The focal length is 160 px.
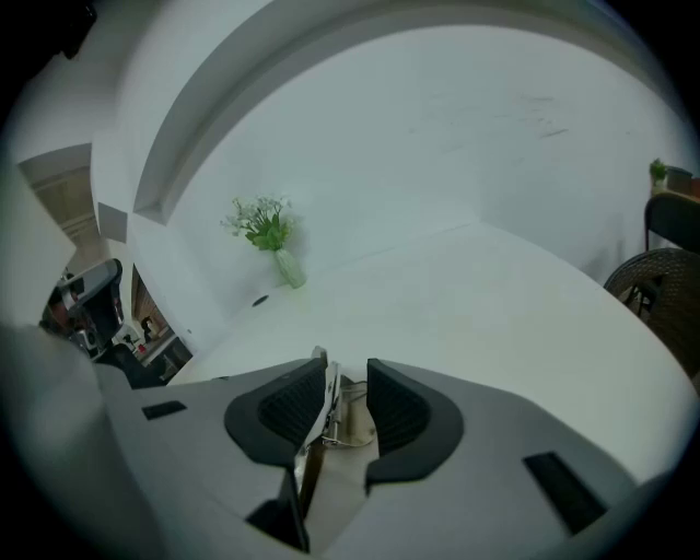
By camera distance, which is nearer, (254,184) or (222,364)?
(222,364)

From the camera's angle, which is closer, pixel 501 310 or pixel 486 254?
pixel 501 310

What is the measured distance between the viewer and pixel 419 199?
0.359 meters

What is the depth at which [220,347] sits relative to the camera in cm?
38.3

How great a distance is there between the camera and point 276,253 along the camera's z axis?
442mm

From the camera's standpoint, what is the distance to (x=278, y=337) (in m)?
0.306

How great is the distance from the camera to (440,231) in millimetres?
378

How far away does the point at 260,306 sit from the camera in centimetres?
51.4

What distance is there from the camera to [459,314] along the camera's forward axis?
17.2cm

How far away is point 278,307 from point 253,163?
1.461 ft

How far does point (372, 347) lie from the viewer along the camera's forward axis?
0.635 feet

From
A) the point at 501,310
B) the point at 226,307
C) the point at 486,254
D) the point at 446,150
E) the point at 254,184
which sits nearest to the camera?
the point at 501,310

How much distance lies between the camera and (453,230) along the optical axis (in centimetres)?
36.2

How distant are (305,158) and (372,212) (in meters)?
0.232

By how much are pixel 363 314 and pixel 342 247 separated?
25.7 cm

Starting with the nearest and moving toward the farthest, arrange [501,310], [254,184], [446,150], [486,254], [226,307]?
1. [501,310]
2. [486,254]
3. [446,150]
4. [254,184]
5. [226,307]

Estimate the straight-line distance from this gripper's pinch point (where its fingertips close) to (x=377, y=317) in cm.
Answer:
13.9

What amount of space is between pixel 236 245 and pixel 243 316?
0.894 ft

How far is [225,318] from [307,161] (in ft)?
3.117

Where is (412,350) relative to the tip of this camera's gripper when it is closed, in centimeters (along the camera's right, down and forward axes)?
(7.6, 2.3, 5.7)

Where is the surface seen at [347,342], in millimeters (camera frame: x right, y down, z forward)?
(-2, 87, 219)

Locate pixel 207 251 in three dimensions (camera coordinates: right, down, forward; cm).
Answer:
(-65.3, -13.3, 61.9)

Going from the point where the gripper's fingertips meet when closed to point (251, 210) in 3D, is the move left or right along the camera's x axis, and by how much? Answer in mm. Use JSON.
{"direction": "left", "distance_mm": 210}

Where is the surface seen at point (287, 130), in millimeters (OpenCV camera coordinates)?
(-167, -404, 341)

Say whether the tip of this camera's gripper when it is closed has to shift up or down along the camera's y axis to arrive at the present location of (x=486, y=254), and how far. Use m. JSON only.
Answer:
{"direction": "up", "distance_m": 0.097}

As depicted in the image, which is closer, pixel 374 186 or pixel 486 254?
pixel 486 254

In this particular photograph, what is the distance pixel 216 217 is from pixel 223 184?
140 mm
